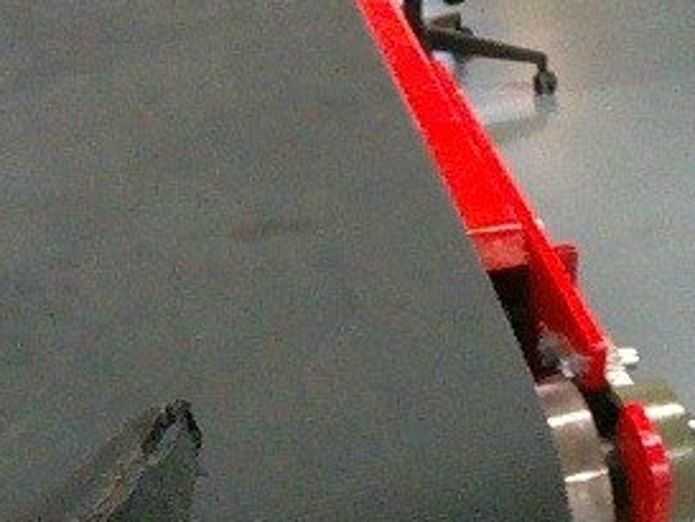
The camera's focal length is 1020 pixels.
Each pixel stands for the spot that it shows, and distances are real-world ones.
What distance is there between the spot at (388, 164) and the spot at (484, 449)? 23.8 centimetres.
Compute the depth of the spot at (347, 413) in camera coordinates. 43.5 centimetres.
What's the depth to the spot at (319, 426)? 43.0 centimetres.
